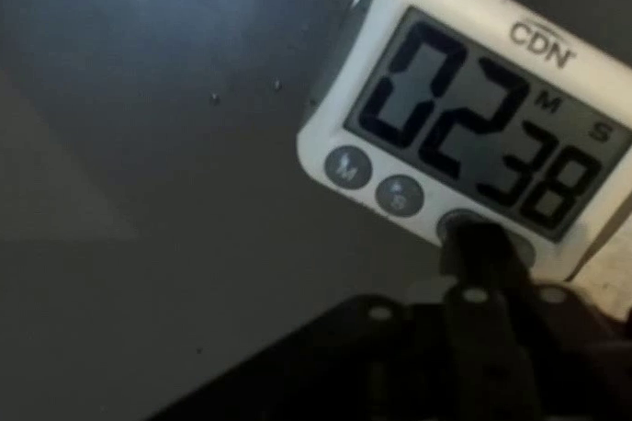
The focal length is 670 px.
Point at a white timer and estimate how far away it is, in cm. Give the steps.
Position in the image: (479, 119)
Endpoints: (337, 46), (618, 207)
Size in pixels = √((618 − 337)² + (207 − 46)²) = 324 px
Physical size ≈ 8.0 cm
Distance = focal length × physical size / size in pixels = 670 × 8.0 / 324 = 16.5 cm
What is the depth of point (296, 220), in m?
0.205
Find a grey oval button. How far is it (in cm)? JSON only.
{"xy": [458, 216], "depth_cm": 16.8}
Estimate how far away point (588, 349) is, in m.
0.103
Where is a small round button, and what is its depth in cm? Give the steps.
Position in the image: (398, 193)
Endpoints: (376, 195), (423, 195)
Size in pixels = 423 − 376 = 47 px
Physical size ≈ 1.2 cm
Distance = focal length × physical size / size in pixels = 670 × 1.2 / 47 = 17.1 cm
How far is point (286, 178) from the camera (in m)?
0.201
